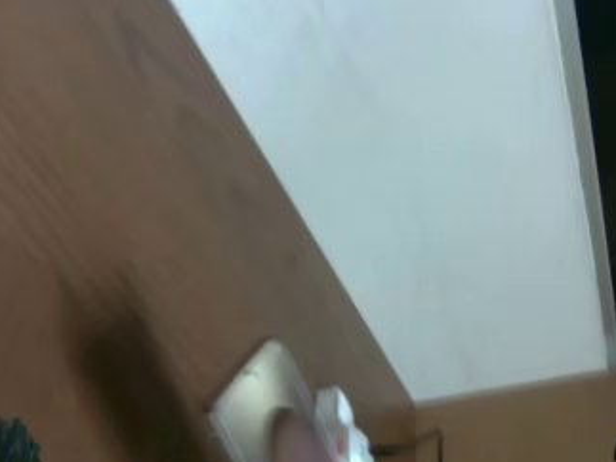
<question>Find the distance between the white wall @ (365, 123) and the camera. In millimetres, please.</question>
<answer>720 mm.</answer>
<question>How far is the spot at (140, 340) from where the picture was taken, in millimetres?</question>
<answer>458 mm.</answer>
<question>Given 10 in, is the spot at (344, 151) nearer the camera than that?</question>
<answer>No.</answer>
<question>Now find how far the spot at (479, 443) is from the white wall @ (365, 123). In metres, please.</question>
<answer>0.635 m.</answer>
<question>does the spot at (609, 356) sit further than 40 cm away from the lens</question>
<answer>Yes.</answer>
